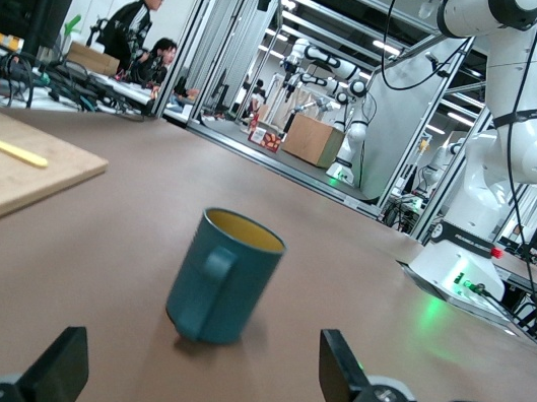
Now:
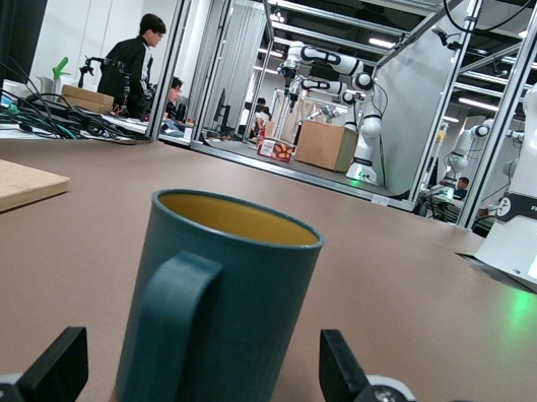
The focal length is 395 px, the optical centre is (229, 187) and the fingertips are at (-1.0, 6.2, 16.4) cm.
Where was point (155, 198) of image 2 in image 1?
[204, 212]
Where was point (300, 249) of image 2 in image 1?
[273, 253]
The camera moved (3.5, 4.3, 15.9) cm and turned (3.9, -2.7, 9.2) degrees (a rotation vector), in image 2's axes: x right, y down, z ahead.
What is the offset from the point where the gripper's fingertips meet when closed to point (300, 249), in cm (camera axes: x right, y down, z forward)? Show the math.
Match in image 1: (273, 253)
Lens distortion: small
Corrected for the turn = (273, 253) rotated by (-3.9, 2.7, -9.2) degrees = (305, 272)
Parallax in y = 272 - 249 = 23 px
Pixels from centre = 272 - 187 = 85 px
Depth = (focal length · move down - pixels from centre · move ahead) / parallax = (395 · 4.3 - 85 · 15.9) / 23 = (1698.5 - 1351.5) / 23 = 347 / 23 = 15.1 cm
Right of the camera = (x - centre x) · depth / focal length = (300 - 229) · 15.1 / 395 = 2.7 cm
Down from the camera = (y - centre y) · depth / focal length = (249 - 187) · 15.1 / 395 = 2.4 cm
Offset = (right, down, depth) - fingertips = (2.7, 2.4, 15.1) - (-1.0, 6.2, 16.4) = (3.7, -3.8, -1.3) cm
Would closing now pinch that exact spot? no
